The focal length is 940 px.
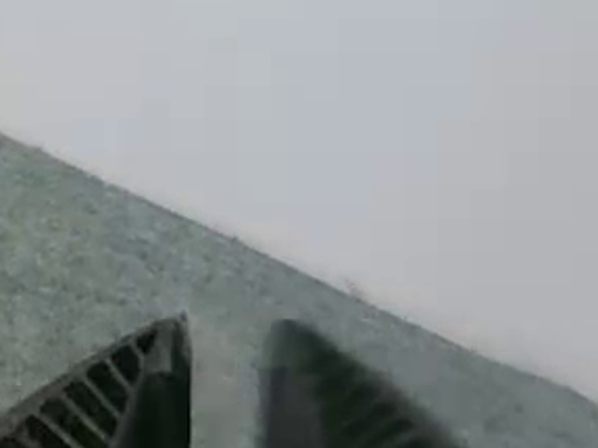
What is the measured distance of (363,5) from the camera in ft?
1.476

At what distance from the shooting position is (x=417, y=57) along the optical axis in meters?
0.456

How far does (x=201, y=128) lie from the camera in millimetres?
509

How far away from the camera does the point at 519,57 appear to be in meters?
0.440

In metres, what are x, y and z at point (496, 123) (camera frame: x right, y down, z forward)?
(0.097, -0.049, 0.463)

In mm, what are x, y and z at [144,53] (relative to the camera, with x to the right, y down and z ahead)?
(-82, -91, 490)

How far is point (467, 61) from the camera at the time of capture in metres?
0.450

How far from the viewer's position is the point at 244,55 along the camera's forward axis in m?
0.481

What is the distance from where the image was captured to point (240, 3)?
0.465 meters

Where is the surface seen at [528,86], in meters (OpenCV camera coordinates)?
(0.109, -0.065, 0.447)

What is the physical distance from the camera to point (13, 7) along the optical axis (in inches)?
19.35

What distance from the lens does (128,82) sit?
50.0cm
